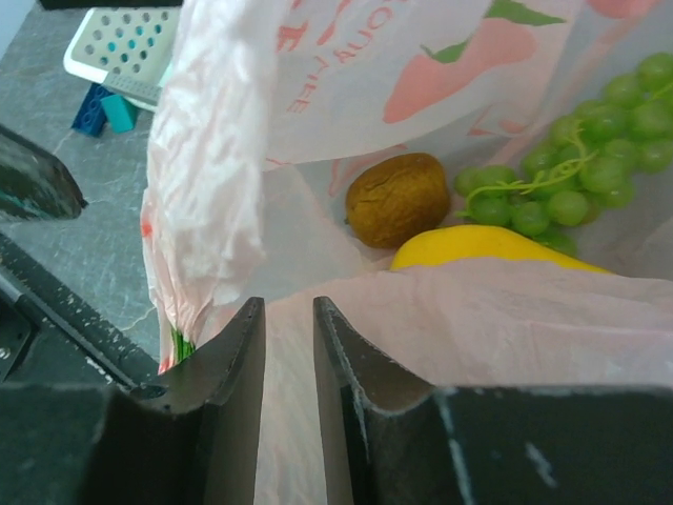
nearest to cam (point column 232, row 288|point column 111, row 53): Point column 232, row 288.
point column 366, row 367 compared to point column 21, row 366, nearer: Point column 366, row 367.
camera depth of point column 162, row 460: 4.4 cm.
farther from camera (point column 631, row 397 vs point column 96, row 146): Point column 96, row 146.
